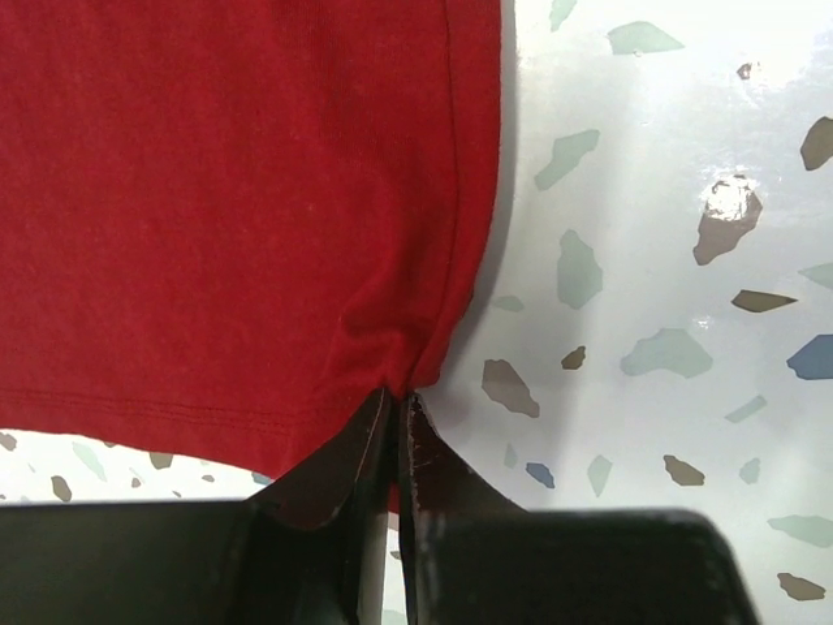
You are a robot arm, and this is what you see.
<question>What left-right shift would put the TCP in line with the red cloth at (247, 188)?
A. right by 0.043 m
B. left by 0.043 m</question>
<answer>B. left by 0.043 m</answer>
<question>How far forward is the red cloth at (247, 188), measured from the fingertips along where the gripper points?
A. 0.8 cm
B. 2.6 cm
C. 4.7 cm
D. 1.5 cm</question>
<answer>C. 4.7 cm</answer>
